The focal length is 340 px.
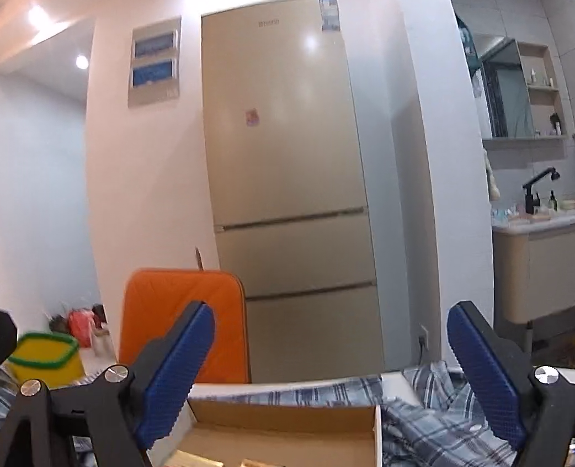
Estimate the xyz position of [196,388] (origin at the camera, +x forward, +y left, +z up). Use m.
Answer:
(0.502, 0.155, -0.253)

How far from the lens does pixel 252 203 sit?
43.28 inches

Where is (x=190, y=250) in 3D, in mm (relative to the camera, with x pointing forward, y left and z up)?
(1648, 488, -87)

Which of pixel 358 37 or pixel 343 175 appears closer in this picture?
pixel 343 175

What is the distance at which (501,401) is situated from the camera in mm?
58

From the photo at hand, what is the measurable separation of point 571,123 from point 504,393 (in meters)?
2.222

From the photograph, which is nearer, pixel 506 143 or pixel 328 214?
pixel 328 214

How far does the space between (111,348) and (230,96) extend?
2.152 meters

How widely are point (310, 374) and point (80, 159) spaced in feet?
10.411

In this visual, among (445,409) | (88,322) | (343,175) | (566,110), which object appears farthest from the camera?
(88,322)

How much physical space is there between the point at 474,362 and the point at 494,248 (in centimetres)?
142.9

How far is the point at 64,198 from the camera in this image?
278.4 centimetres

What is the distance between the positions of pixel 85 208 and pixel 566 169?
402.8cm

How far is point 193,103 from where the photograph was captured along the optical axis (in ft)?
5.223

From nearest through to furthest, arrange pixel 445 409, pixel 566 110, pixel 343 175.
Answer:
pixel 445 409 < pixel 343 175 < pixel 566 110

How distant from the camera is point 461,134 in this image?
1097mm

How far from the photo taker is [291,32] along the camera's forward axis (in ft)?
3.428

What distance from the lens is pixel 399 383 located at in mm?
441

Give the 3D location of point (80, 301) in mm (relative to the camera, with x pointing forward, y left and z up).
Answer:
(2881, 2076, -692)

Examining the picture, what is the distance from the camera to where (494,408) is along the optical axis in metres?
0.061

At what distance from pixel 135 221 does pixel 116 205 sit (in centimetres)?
15.3

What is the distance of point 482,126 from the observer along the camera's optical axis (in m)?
1.474

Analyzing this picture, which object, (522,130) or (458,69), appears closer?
(458,69)
